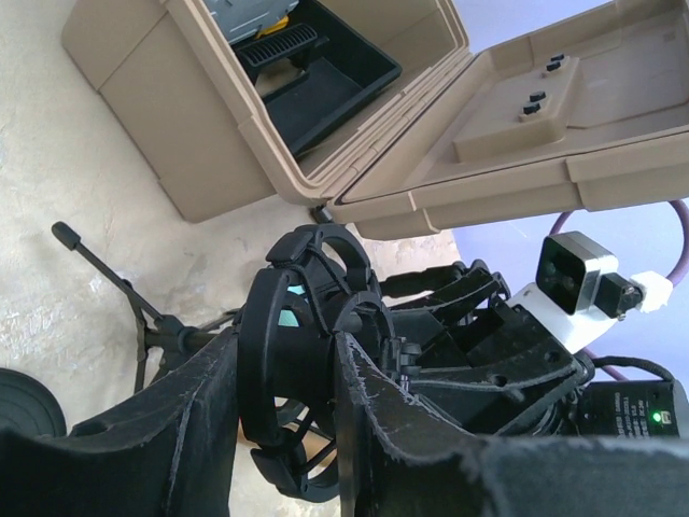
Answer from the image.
Input: Where along the depth axis is point (318, 397), counting from the camera? Round it. Tell me briefly.
Output: Point (318, 397) sits about 6 in away.
Input: Point (650, 249) further away than point (143, 439)? True or false?
Output: True
Input: What distance is point (113, 169) from the camera at? Round it. Tell me briefly.
Output: Somewhere near 16 in.
Input: Point (113, 169) and point (290, 376): distance? Round it. Tell me briefly.
Output: I get 13 in.
Input: Report the depth value at point (122, 259). Round it. Tell me briefly.
Output: Looks like 15 in.
